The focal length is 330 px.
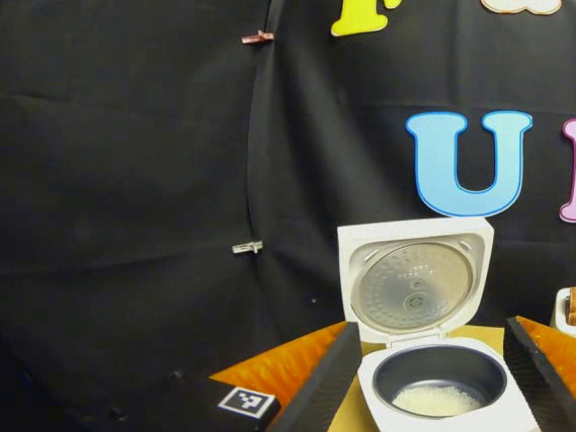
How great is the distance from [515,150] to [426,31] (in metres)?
0.45

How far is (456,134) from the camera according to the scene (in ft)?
2.31

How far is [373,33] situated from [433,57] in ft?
0.68

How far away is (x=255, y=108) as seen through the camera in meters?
1.00

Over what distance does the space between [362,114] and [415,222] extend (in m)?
0.52

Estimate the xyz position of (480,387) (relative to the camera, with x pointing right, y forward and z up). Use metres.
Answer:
(0.281, 0.416, -0.355)

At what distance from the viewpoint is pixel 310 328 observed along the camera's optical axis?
1.08 meters

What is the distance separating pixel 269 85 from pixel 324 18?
0.30m

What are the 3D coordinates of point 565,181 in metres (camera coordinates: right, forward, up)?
(0.657, 0.565, 0.079)

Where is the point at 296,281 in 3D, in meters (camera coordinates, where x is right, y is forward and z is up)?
(0.016, 1.063, -0.244)

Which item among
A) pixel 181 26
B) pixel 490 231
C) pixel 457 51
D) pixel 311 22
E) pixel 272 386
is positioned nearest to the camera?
pixel 272 386

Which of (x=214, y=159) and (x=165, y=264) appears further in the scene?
(x=214, y=159)

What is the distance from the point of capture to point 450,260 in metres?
0.44

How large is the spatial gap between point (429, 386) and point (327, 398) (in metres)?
0.51

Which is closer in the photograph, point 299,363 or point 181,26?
point 299,363

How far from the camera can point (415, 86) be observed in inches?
29.14

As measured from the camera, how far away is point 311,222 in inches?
39.06

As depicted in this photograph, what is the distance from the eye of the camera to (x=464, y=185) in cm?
72.0

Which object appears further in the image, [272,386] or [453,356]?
[453,356]

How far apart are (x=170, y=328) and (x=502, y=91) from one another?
1.14m

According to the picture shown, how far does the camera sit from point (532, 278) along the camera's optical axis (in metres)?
0.65

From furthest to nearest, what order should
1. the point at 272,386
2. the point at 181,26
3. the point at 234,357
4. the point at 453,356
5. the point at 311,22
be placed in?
the point at 234,357 → the point at 311,22 → the point at 181,26 → the point at 453,356 → the point at 272,386

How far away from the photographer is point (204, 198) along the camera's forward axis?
2.999 feet
